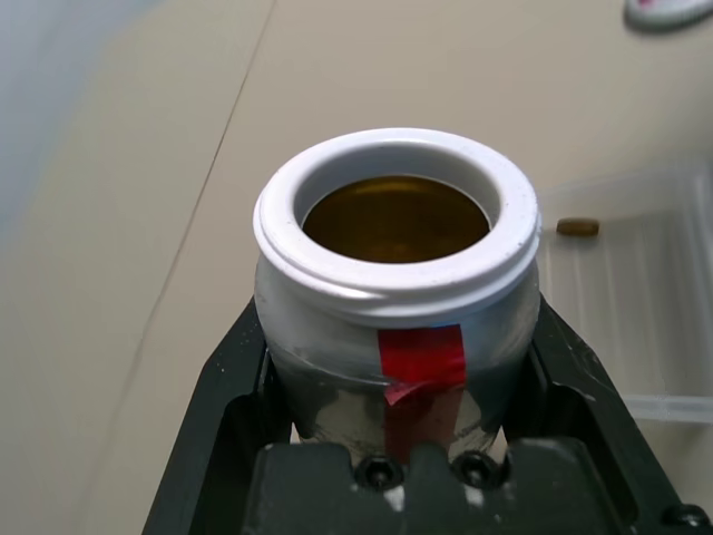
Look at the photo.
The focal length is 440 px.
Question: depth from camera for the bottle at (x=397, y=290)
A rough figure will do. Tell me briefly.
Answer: The z-distance from the camera to the bottle at (x=397, y=290) is 64 mm.

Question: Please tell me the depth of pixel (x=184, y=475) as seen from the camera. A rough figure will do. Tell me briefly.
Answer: In camera coordinates, pixel (x=184, y=475) has a depth of 65 mm.

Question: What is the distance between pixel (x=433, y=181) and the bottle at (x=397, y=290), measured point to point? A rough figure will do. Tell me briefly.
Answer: The Euclidean distance from pixel (x=433, y=181) to the bottle at (x=397, y=290) measures 36 mm.

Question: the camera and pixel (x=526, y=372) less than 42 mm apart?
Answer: nope

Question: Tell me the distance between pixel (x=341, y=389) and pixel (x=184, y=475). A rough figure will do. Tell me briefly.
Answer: As the crow flies, pixel (x=341, y=389) to pixel (x=184, y=475) is 27 mm.

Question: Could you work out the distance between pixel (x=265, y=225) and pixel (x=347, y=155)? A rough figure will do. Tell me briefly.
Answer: The segment joining pixel (x=265, y=225) and pixel (x=347, y=155) has a length of 25 mm.

